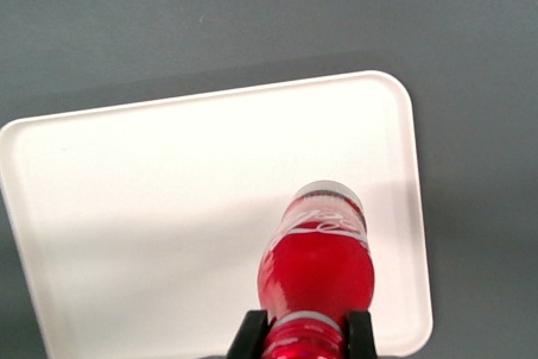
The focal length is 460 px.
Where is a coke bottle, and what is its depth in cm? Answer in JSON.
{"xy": [316, 278], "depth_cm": 16.8}
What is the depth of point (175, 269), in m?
0.438
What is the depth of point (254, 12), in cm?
39.5
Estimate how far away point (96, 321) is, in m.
0.451
